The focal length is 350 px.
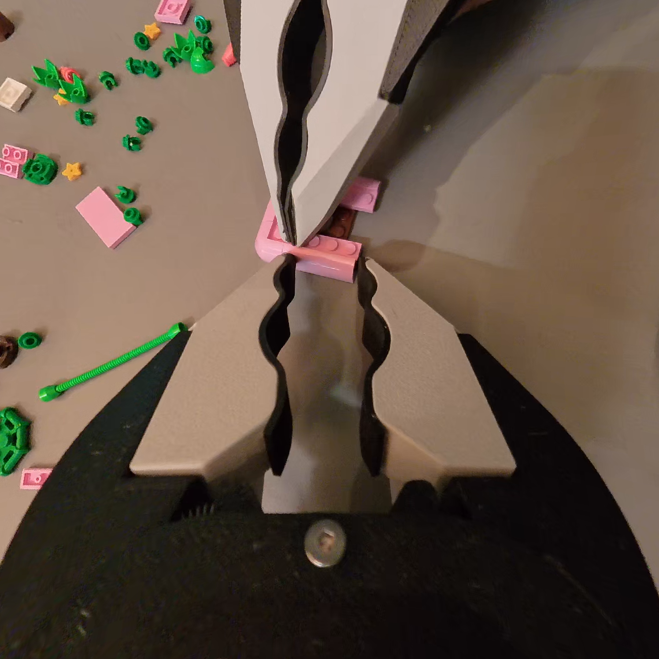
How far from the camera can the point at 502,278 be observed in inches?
5.66

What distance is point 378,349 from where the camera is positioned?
0.109 m

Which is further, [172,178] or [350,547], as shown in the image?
[172,178]

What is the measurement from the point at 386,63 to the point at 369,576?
0.117m

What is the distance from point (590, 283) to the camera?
0.455 feet

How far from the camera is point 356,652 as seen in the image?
0.145ft

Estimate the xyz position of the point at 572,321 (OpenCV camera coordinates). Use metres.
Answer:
(0.095, -0.004, 0.138)

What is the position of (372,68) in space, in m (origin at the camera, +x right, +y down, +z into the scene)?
(0.013, -0.076, 0.096)

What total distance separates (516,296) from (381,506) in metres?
0.097

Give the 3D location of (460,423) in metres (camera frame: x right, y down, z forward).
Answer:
(0.026, 0.019, 0.073)

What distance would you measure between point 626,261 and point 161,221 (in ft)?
0.669

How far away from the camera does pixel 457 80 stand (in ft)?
0.522

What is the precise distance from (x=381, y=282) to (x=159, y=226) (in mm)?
119

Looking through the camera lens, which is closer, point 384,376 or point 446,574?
point 446,574

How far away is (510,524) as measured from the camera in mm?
58

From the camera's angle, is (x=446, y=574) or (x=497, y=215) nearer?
(x=446, y=574)

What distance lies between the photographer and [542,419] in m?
0.074

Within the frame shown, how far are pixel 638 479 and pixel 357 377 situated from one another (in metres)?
0.103

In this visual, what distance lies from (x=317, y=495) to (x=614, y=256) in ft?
0.493

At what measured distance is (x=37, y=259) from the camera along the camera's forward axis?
0.578 ft

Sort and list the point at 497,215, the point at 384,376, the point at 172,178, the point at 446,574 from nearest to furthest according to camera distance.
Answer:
the point at 446,574
the point at 384,376
the point at 497,215
the point at 172,178

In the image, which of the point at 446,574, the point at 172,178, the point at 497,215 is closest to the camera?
the point at 446,574

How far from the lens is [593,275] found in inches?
5.47
